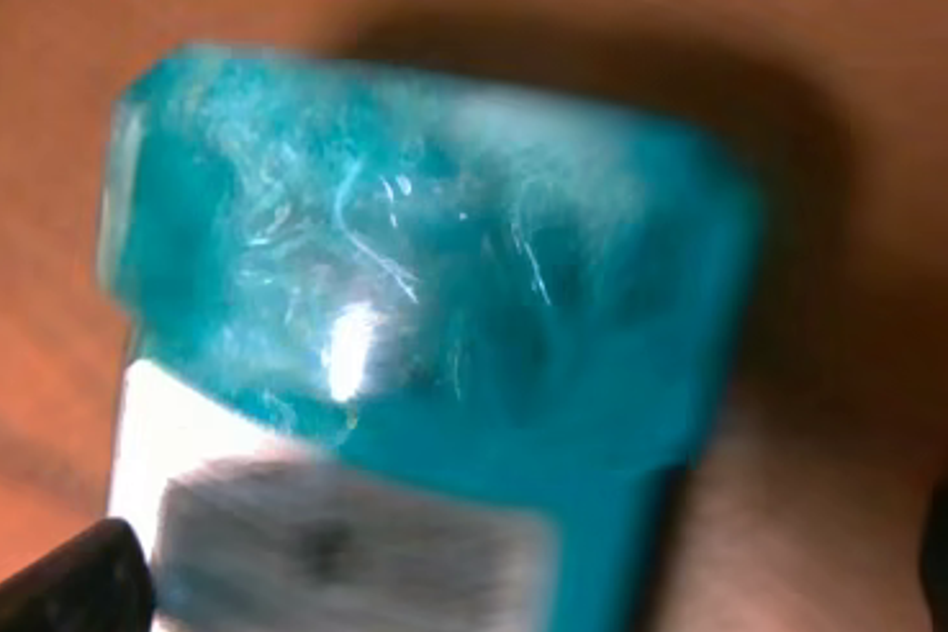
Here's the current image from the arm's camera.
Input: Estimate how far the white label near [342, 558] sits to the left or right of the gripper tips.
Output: Left by 1.8 centimeters
